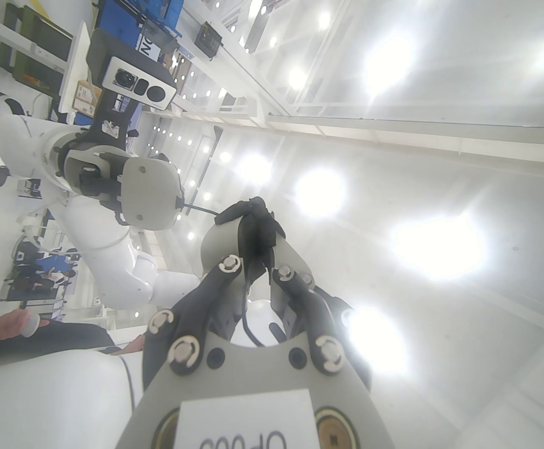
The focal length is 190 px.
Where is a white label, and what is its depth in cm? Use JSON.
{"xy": [278, 420], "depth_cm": 4.4}
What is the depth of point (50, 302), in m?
4.102
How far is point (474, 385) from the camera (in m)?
3.620
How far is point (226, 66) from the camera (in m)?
4.971
